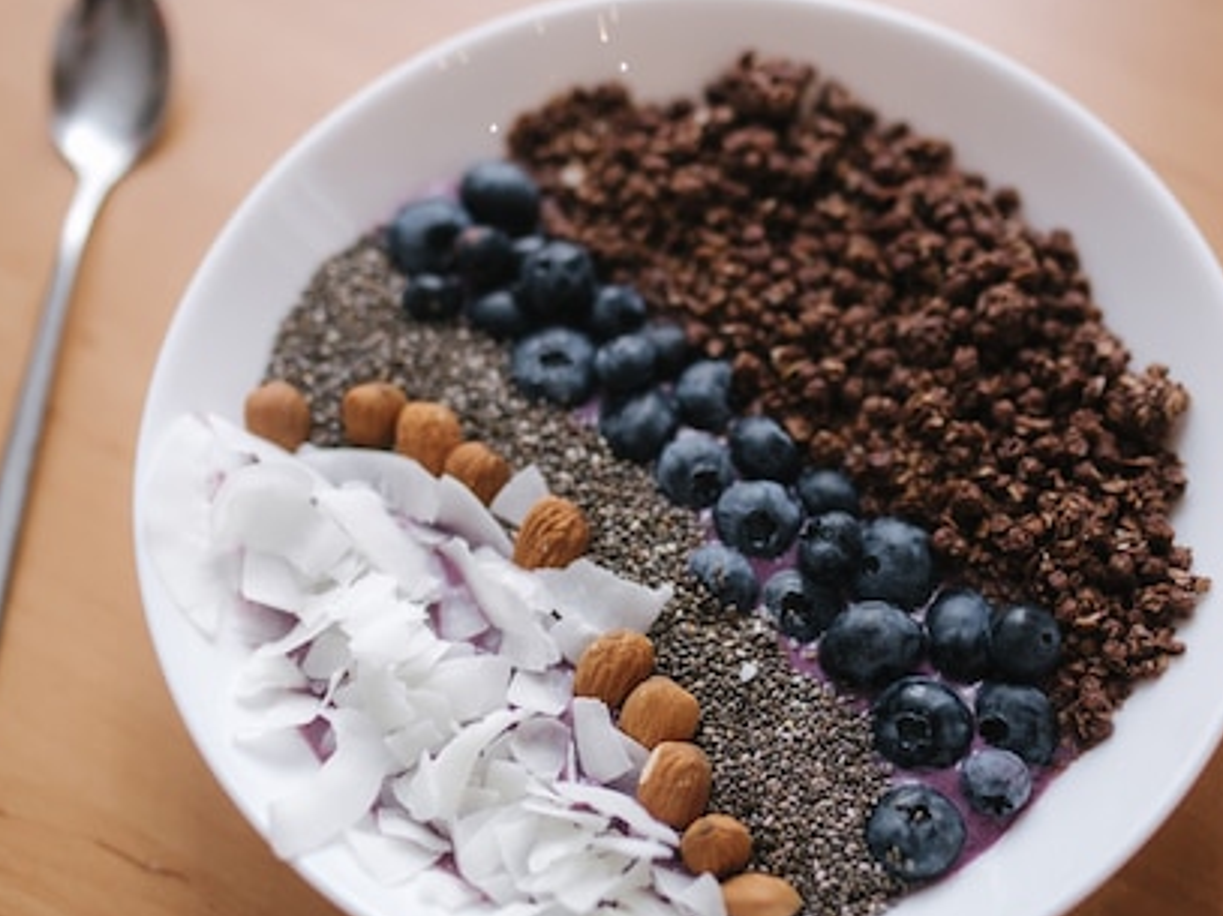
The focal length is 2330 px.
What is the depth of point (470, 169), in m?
0.387
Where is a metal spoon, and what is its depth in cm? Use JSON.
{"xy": [97, 154], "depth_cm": 41.1}
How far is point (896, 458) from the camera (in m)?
0.360
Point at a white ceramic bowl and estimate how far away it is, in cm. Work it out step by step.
Pixel: (984, 136)
Edges: (326, 118), (1209, 749)
Apparent size = √((1209 − 326)² + (749 − 118)²) = 1085 px
Real size ≈ 16.9 cm
Distance = focal length × real size / apparent size = 2330 × 16.9 / 1085 = 36.3 cm
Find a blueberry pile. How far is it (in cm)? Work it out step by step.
Pixel: (755, 515)
Edges: (437, 196), (1032, 791)
Apparent size = √((1032 − 437)² + (791 − 196)²) = 841 px
Real size ≈ 12.9 cm
Distance = focal length × real size / apparent size = 2330 × 12.9 / 841 = 35.7 cm
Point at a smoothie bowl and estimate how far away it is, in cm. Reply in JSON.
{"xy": [704, 506], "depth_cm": 36.4}
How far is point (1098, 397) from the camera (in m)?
0.358
